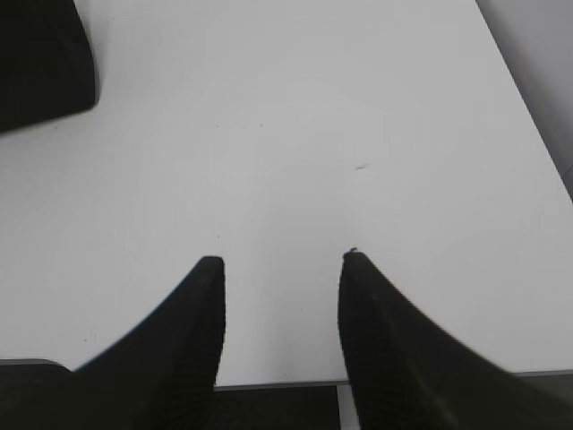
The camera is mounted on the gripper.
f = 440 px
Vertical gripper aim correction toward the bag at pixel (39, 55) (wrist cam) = Up
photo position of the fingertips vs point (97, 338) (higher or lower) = Higher
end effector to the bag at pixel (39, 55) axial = 10.9 inches
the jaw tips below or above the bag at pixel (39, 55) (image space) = Below
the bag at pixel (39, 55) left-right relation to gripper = Left
